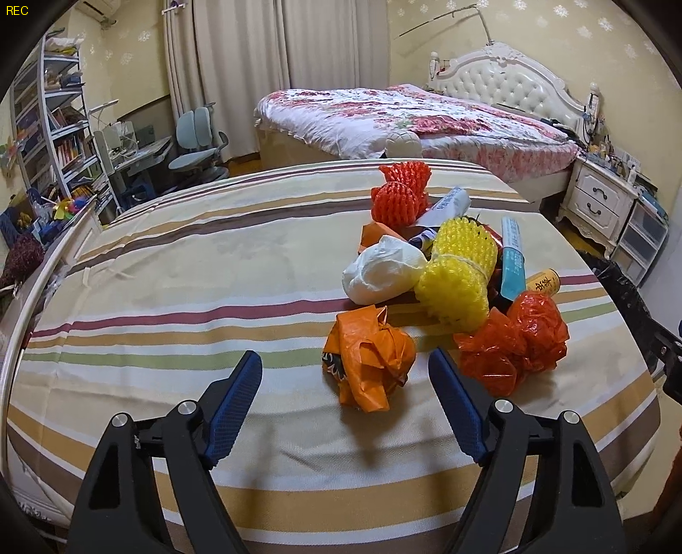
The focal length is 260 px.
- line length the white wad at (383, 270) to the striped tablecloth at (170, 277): 20.6cm
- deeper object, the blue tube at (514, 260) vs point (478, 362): The blue tube at (514, 260)
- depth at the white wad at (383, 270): 15.5cm
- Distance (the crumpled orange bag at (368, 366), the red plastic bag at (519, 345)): 8.0cm
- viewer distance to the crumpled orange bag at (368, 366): 11.3cm
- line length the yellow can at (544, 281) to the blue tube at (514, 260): 3.3cm
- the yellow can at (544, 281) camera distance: 15.8cm
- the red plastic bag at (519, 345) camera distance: 11.0cm
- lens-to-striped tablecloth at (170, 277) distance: 21.8cm
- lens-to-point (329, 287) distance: 19.6cm
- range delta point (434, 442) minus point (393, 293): -5.1cm
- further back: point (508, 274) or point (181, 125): Point (181, 125)
